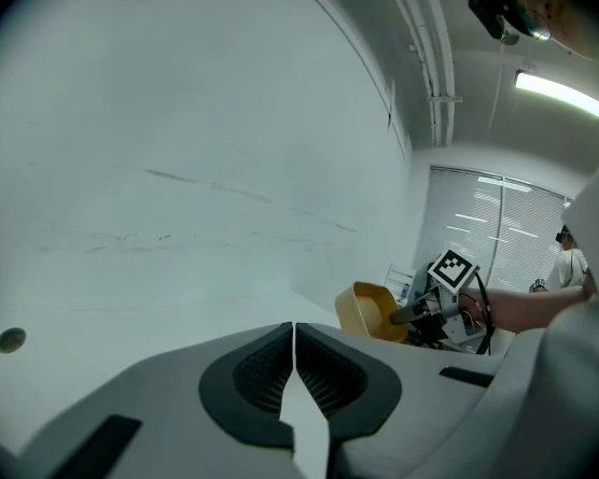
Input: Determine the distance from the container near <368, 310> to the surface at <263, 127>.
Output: 55.8cm.
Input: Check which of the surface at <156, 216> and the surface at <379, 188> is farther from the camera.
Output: The surface at <379, 188>.
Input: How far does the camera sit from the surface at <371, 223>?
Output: 122.3cm.
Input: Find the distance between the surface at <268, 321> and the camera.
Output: 39.8cm.
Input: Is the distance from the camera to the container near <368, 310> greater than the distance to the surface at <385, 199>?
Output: No.
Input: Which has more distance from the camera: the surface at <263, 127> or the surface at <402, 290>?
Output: The surface at <402, 290>.
